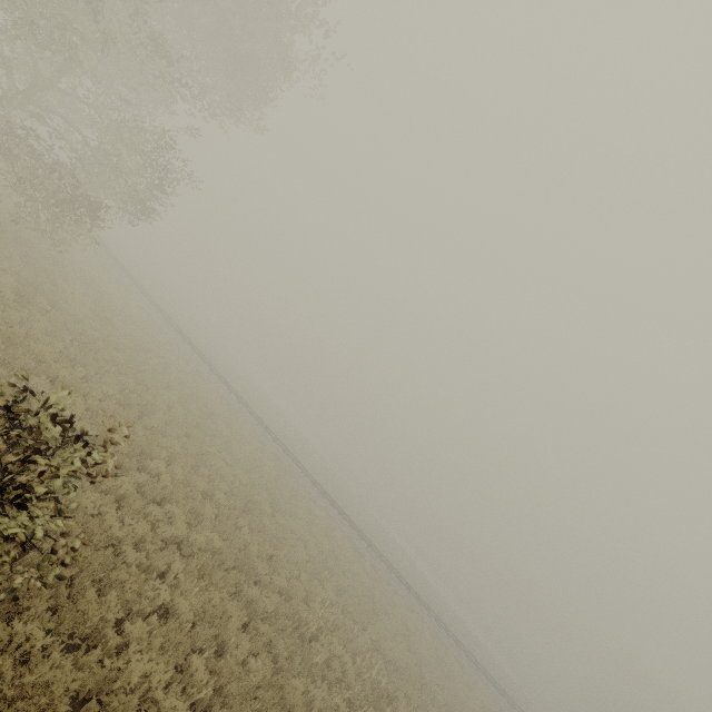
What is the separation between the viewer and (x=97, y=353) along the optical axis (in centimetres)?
1380

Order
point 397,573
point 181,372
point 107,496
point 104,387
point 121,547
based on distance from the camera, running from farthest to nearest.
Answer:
point 397,573
point 181,372
point 104,387
point 107,496
point 121,547

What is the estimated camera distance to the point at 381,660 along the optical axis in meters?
13.5

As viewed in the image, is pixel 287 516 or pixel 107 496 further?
pixel 287 516

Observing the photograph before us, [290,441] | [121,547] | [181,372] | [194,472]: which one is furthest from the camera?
[290,441]

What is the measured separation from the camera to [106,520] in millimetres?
7344

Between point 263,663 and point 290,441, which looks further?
point 290,441

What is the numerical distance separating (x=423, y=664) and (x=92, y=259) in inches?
1261

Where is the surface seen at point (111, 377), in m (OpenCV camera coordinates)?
(-8.95, 0.80, 13.05)

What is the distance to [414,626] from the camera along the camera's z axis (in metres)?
21.7

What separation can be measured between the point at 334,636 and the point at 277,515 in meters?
5.95

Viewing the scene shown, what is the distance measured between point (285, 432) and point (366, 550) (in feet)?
57.3

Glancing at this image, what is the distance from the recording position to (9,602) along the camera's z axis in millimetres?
4836

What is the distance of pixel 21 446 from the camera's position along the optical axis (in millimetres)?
4320

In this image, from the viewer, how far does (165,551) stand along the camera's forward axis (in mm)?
8195

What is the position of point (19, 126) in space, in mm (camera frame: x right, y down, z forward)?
(-13995, -9554, 14805)

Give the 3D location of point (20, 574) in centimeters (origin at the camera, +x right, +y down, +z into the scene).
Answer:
(-379, 247, 403)

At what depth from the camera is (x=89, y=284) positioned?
1981 cm

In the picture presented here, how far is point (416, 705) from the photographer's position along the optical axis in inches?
509

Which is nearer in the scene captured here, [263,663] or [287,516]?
[263,663]
